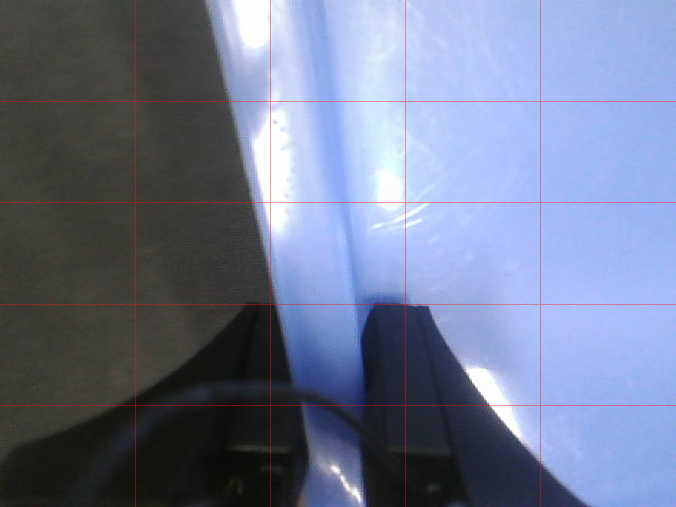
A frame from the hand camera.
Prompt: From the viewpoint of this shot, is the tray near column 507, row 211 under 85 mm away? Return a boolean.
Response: False

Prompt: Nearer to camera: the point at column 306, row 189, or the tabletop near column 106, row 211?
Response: The point at column 306, row 189

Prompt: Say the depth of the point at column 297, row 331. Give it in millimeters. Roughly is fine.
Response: 98 mm

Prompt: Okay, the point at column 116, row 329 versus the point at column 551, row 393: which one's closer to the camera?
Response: The point at column 551, row 393

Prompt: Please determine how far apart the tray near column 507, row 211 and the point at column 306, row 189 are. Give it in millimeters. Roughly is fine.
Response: 61 mm

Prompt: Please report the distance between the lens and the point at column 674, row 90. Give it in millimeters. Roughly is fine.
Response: 152 mm

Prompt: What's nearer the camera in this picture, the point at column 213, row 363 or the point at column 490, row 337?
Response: The point at column 213, row 363

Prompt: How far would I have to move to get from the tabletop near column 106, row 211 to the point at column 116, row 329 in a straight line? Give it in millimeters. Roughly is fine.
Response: 71 mm

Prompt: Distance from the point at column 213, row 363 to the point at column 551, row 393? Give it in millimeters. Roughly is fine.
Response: 109 mm

